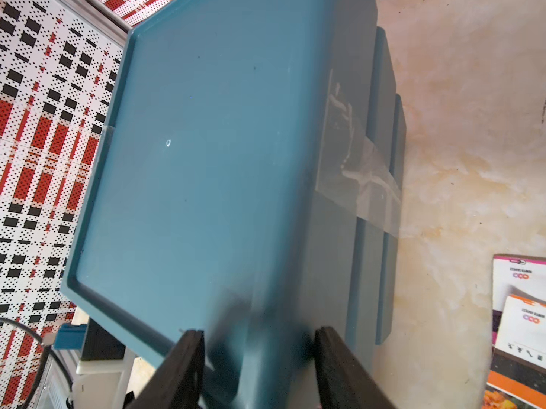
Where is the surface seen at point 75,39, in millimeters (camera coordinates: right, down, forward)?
(-476, -369, 568)

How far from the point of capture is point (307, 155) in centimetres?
9.5

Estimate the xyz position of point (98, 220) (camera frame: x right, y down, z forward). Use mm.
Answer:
(-133, 11, 180)

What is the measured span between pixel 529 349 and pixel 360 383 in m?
0.231

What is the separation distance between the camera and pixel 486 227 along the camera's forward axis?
24.1 centimetres

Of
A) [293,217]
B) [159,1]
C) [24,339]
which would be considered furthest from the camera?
[24,339]

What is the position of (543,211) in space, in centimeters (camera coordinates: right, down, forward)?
(22.5, 0.6, 22.6)

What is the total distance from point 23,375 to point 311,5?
958 mm

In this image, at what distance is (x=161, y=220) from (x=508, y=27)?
37.4cm

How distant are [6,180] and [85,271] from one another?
57.8cm

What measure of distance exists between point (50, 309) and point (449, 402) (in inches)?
33.43

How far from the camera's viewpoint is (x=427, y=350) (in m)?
0.242

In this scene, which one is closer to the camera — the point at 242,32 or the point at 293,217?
the point at 293,217

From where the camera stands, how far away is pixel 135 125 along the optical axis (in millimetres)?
178

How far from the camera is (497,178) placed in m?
0.246

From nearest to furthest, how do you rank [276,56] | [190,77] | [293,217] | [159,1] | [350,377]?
[350,377] < [293,217] < [276,56] < [190,77] < [159,1]

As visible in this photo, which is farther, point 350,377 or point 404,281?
point 404,281

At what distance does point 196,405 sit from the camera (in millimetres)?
85

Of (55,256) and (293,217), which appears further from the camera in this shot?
(55,256)

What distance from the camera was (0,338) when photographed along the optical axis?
548 mm

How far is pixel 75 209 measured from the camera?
63.0cm

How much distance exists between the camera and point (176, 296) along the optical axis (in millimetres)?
117

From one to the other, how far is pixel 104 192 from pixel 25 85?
58.3 centimetres
